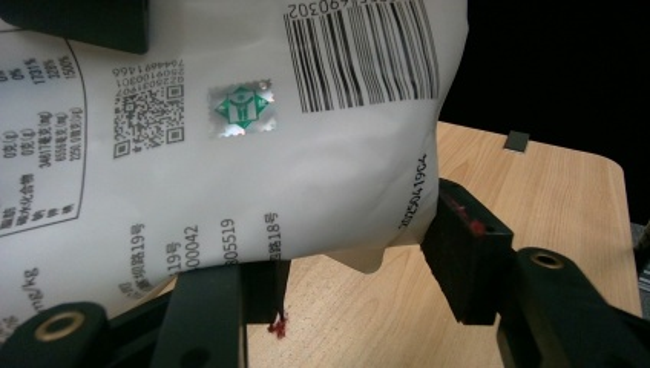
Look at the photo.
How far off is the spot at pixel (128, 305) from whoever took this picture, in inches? That's 2.4in.
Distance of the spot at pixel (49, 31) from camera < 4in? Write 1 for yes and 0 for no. 1
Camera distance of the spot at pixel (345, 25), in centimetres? 6.2cm from the camera.
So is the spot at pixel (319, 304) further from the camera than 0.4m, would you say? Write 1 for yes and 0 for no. 0
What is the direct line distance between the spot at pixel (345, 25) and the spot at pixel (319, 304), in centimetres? Best guess: 17.4cm.
